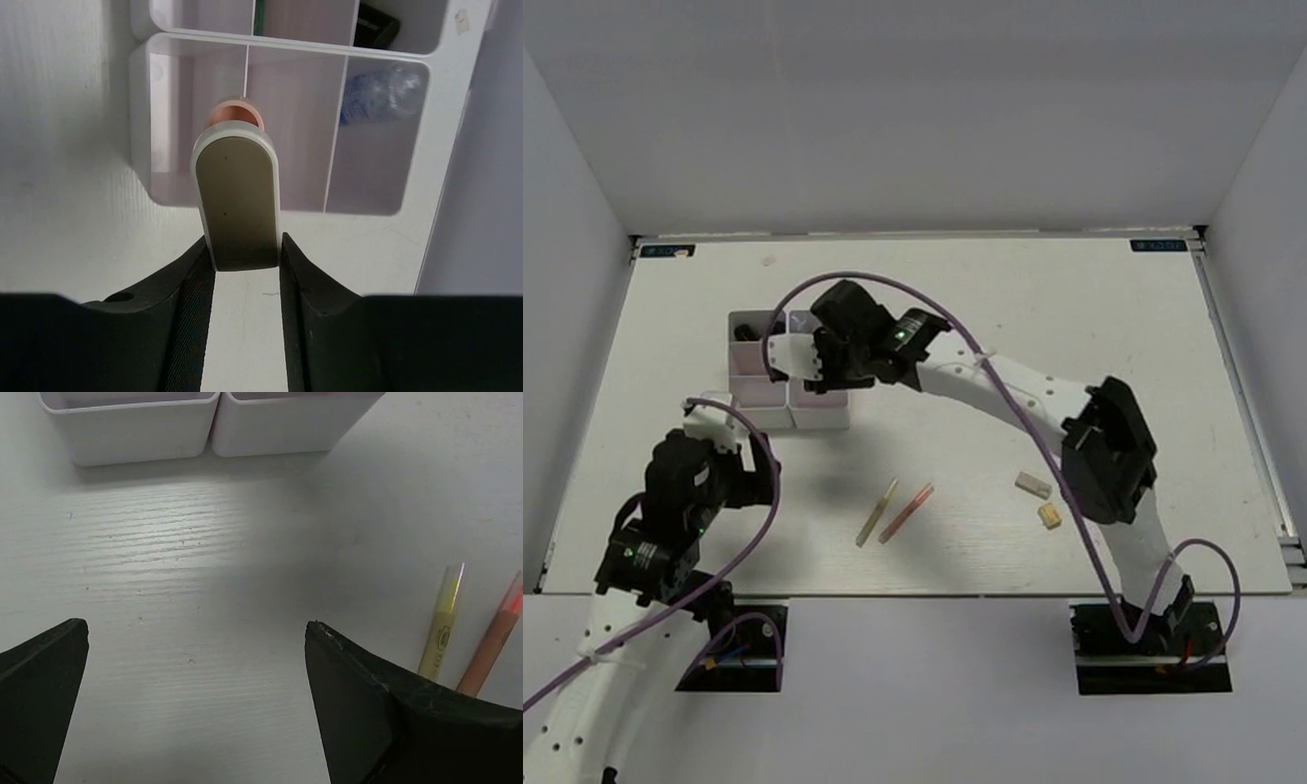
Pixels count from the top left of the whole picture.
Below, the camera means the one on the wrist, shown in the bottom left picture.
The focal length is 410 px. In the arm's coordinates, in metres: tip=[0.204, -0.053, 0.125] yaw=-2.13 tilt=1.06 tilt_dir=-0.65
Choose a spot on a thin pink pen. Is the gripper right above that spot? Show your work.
Thin pink pen: pixel (502, 627)
Where the gripper would land: (176, 639)
Error right in the picture ≈ 0.231 m
Error up in the picture ≈ 0.008 m
Picture right, in the arm's axes = (cos(yaw), sin(yaw)) = (cos(-2.13), sin(-2.13)) = (-0.531, -0.848)
Picture up, in the arm's axes = (-sin(yaw), cos(yaw)) = (0.848, -0.531)
Move = error right × picture right + error up × picture up = 0.231 × (-0.531, -0.848) + 0.008 × (0.848, -0.531) = (-0.116, -0.200) m
New position = tip + move = (0.204, -0.053) + (-0.116, -0.200) = (0.088, -0.253) m
Length of the move = √((-0.116)² + (-0.200)²) = 0.231 m
Lined up (within 0.02 m)? 0.231 ≥ 0.02, so no
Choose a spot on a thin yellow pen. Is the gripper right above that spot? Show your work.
Thin yellow pen: pixel (445, 627)
Where the gripper would land: (176, 639)
Error right in the picture ≈ 0.185 m
Error up in the picture ≈ 0.007 m
Picture right, in the arm's axes = (cos(yaw), sin(yaw)) = (cos(-2.13), sin(-2.13)) = (-0.531, -0.848)
Picture up, in the arm's axes = (-sin(yaw), cos(yaw)) = (0.848, -0.531)
Move = error right × picture right + error up × picture up = 0.185 × (-0.531, -0.848) + 0.007 × (0.848, -0.531) = (-0.092, -0.161) m
New position = tip + move = (0.204, -0.053) + (-0.092, -0.161) = (0.112, -0.214) m
Length of the move = √((-0.092)² + (-0.161)²) = 0.185 m
Lined up (within 0.02 m)? 0.185 ≥ 0.02, so no
